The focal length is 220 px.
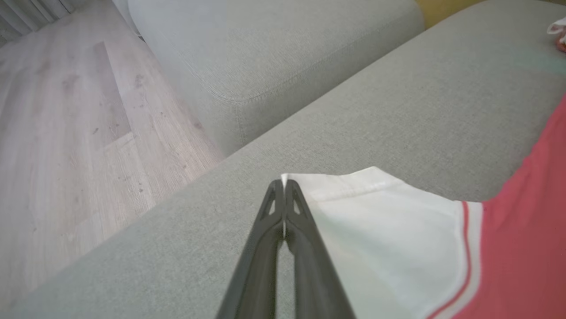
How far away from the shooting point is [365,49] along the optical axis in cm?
42.0

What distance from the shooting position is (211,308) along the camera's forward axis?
15.9 centimetres

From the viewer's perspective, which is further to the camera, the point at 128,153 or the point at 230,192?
the point at 128,153

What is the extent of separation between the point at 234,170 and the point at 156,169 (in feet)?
2.12

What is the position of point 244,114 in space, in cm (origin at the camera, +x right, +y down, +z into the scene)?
(-6.7, -9.4, 37.3)

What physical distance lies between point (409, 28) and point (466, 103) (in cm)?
34.7

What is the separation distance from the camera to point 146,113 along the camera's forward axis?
0.94m

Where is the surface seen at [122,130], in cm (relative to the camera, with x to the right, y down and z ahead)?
(-68.2, -16.4, 89.9)

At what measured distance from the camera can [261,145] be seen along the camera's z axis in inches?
10.23

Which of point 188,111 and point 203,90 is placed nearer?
point 203,90

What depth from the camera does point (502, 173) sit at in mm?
174

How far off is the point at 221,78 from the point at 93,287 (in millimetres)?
346

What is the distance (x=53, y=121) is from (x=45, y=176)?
39.2cm

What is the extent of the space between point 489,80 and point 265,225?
31.7 cm

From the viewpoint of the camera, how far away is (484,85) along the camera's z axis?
0.770 feet

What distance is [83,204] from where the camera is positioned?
0.72 metres

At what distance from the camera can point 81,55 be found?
1.43 meters

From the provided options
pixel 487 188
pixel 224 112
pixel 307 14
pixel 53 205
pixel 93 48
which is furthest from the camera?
pixel 93 48

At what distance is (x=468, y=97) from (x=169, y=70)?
2.167ft

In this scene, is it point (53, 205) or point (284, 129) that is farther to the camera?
point (53, 205)

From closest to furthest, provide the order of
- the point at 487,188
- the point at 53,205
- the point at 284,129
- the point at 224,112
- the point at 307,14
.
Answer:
the point at 487,188
the point at 284,129
the point at 224,112
the point at 307,14
the point at 53,205

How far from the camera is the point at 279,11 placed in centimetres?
45.3

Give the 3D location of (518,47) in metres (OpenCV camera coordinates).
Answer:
(0.314, -0.163, 0.267)
